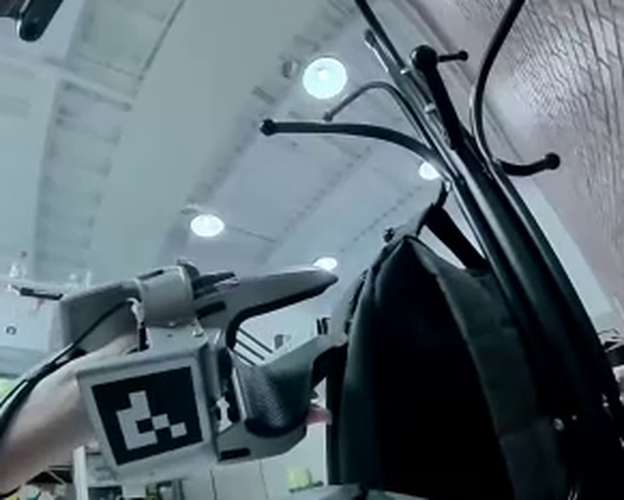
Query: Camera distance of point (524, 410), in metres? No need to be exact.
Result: 0.16 metres.
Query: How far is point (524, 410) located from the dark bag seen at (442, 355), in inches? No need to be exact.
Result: 3 inches.
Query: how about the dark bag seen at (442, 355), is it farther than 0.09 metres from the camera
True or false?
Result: True.
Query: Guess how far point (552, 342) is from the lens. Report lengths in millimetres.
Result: 178 millimetres.
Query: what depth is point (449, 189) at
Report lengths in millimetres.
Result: 297 millimetres.
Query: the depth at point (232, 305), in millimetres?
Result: 201 millimetres.
